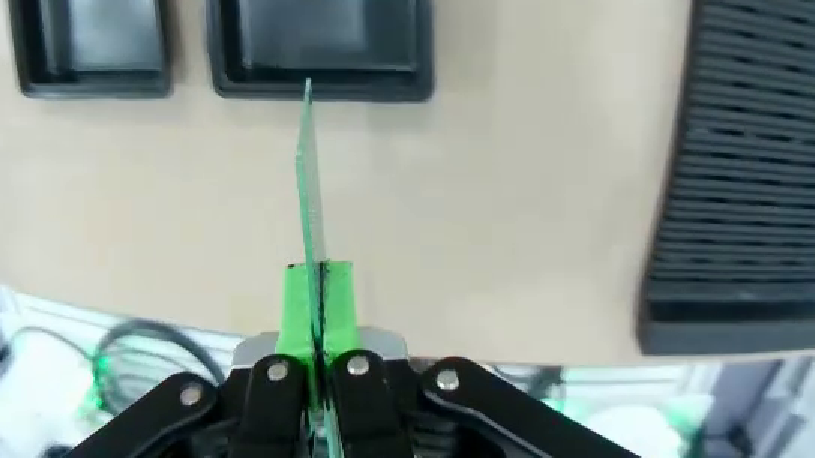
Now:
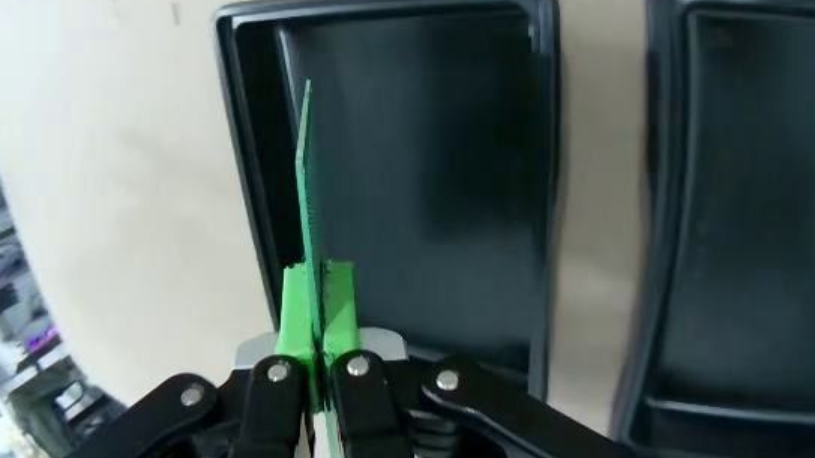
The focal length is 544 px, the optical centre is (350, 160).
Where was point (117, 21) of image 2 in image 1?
out of view
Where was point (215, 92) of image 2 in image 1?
out of view
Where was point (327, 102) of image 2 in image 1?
out of view
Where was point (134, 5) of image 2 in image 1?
out of view
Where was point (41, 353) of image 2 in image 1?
out of view
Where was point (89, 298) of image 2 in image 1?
out of view
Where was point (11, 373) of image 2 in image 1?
out of view
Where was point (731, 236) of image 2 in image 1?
out of view
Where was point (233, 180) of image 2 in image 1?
out of view
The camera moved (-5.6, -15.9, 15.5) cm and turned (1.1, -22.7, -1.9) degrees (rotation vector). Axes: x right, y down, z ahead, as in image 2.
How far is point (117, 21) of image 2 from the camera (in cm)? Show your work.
Match in image 1: out of view, so can't triangulate
Estimated depth ≈ 30.3 cm
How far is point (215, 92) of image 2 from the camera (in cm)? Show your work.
Match in image 1: out of view, so can't triangulate
Estimated depth ≈ 27.6 cm
